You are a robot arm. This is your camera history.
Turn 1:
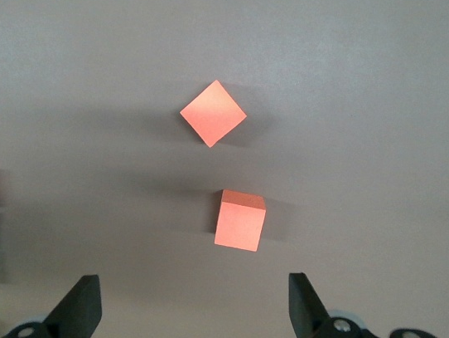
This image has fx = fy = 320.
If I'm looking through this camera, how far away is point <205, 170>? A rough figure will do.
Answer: 475 millimeters
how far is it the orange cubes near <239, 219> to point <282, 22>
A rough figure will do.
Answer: 268 millimeters
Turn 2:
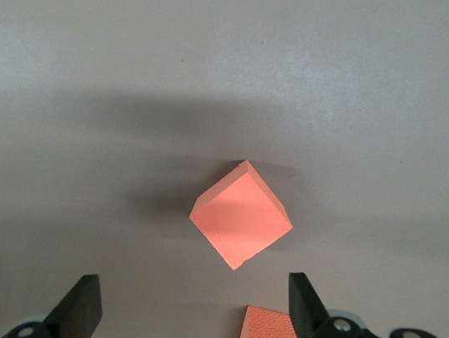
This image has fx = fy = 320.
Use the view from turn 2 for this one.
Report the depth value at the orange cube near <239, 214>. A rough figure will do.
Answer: 258 millimeters
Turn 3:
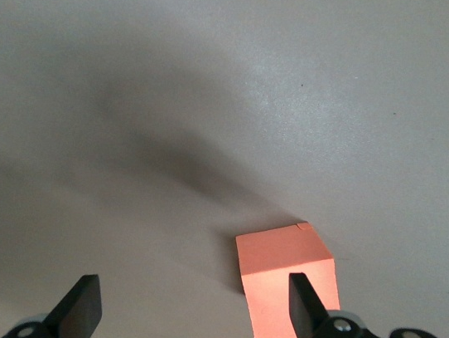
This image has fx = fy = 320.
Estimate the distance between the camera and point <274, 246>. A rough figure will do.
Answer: 241 millimeters
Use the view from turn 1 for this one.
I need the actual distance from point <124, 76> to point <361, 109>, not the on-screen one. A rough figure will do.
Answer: 336 millimeters
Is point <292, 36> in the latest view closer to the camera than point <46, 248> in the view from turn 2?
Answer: Yes
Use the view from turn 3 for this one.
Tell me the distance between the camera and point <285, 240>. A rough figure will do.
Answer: 246 millimeters
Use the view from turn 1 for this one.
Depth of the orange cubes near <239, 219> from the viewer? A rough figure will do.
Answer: 429 millimeters
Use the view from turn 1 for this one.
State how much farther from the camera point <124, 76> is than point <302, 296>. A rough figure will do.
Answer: 320 millimeters
